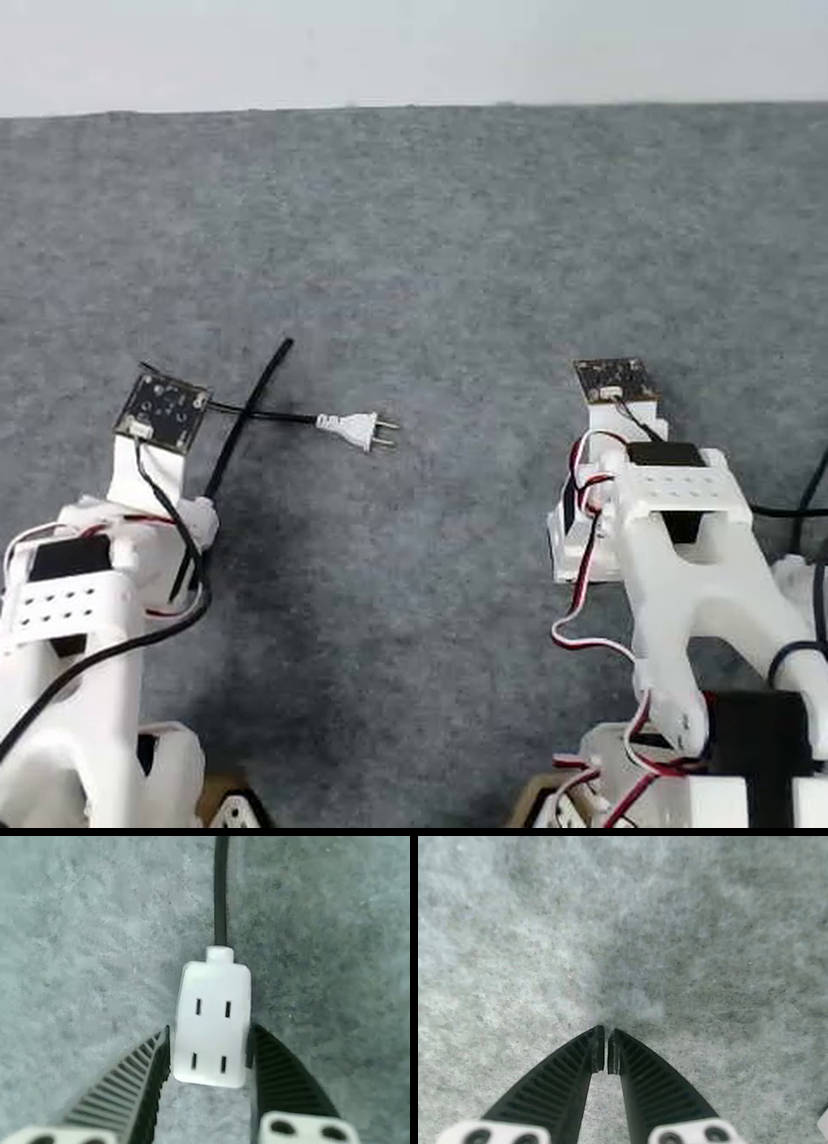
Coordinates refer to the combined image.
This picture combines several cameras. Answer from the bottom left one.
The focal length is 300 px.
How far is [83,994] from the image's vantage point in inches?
5.94

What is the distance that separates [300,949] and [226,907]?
3.8 centimetres

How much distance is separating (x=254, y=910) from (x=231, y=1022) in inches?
2.07

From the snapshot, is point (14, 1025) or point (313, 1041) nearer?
point (313, 1041)

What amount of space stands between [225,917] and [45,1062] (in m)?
0.117

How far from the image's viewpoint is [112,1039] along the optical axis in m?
0.150

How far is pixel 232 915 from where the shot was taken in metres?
0.138

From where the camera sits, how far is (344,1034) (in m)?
0.135

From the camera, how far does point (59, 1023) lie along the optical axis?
15.4 cm

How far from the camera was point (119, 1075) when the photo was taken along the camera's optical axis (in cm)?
9.4

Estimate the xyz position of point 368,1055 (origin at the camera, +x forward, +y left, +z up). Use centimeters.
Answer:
(13.4, -7.2, -2.9)

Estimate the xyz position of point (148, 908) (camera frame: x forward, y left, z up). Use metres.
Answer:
(0.143, 0.026, 0.038)

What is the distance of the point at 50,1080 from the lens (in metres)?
0.156

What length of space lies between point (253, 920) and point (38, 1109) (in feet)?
0.475

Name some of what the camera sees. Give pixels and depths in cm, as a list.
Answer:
- white outlet socket (212,1026): 12.1 cm

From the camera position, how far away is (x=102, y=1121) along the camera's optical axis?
78mm
